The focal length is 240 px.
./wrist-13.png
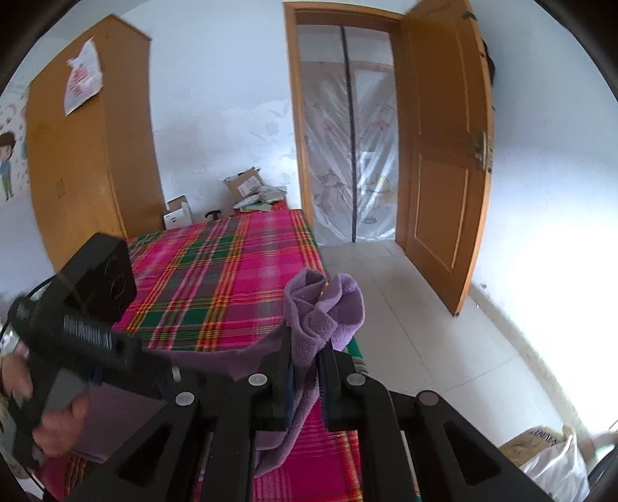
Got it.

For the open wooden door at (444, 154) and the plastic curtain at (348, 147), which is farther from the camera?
The plastic curtain, I'd say.

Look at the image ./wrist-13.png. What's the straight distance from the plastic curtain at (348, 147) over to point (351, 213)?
approx 1.8 ft

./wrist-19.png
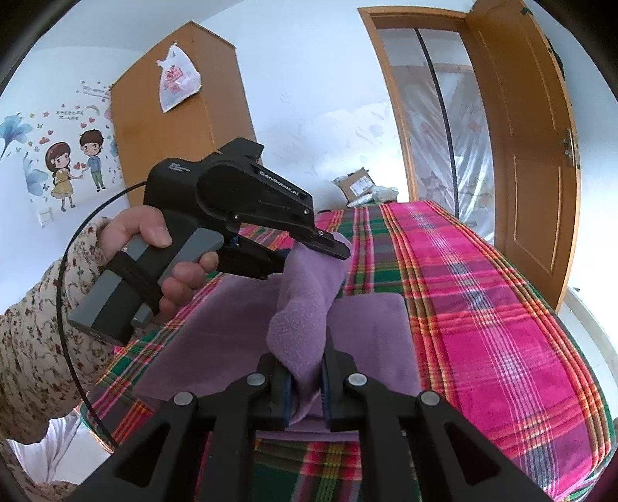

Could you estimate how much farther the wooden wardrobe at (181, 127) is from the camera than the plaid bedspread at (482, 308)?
Roughly 2.5 ft.

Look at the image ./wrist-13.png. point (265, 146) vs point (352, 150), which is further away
Point (352, 150) sits farther back.

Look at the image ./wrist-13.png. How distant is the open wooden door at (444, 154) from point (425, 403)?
Close to 4.7 ft.

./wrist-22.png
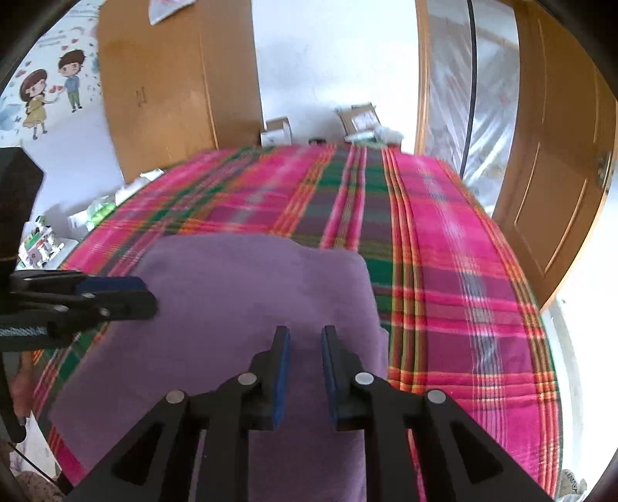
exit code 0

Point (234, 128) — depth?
Estimated at 3.4 ft.

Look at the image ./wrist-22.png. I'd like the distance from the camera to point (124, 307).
I'd say 0.4 ft.

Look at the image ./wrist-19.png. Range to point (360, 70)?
Estimated at 3.6 ft.

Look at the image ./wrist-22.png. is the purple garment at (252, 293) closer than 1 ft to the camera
yes

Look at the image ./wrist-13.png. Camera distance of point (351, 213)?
Depth: 6.4 ft.

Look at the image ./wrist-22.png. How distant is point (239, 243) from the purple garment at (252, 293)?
That's roughly 0.2 ft.

